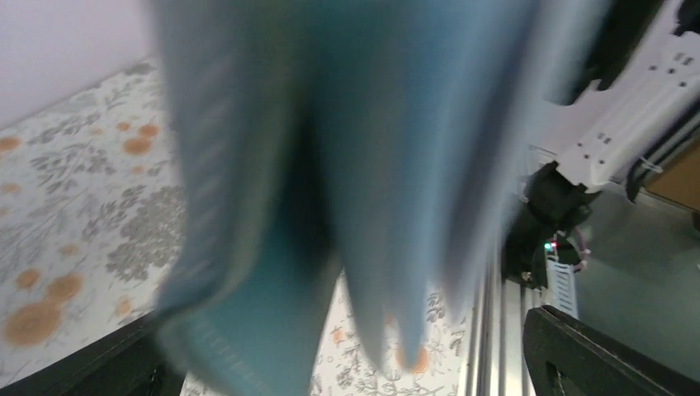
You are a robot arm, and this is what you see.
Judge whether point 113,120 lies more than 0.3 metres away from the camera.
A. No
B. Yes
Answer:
B
